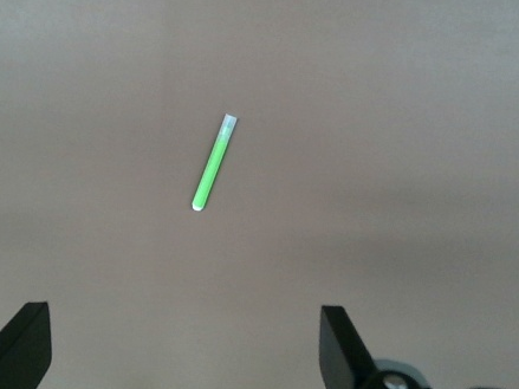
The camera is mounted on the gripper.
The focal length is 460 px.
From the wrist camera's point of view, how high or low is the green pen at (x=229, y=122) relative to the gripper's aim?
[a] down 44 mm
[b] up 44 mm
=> b
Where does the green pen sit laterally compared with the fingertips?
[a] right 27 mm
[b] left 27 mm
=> a
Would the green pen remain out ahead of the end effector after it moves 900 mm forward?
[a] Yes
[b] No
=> b
